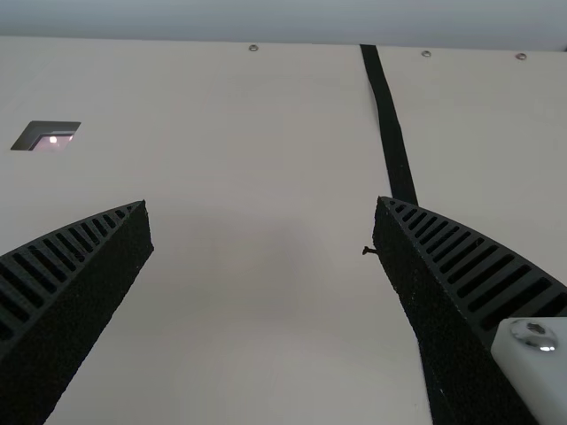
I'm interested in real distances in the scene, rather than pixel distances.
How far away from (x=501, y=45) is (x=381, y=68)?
0.245 m

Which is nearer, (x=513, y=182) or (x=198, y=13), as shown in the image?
(x=513, y=182)

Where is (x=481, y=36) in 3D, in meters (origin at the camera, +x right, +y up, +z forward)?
(0.325, 0.289, 0.567)

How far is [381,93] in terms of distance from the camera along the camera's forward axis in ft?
1.510

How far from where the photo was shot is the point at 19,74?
481 millimetres

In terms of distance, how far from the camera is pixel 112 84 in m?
0.469

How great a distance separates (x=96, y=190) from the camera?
35.5 centimetres

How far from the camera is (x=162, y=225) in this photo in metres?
0.331

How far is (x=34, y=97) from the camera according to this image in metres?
0.449

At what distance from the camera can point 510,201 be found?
353 mm

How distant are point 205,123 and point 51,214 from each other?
191 millimetres

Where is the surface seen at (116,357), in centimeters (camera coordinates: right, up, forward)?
(-12.6, -10.9, 25.9)

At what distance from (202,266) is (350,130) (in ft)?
0.779

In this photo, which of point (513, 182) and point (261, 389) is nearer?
point (261, 389)

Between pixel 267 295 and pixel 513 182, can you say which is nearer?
pixel 267 295

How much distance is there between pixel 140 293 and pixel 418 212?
0.254 metres

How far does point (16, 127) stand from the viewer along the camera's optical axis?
0.415 metres

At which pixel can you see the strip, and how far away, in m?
(389, 125), 0.421 m
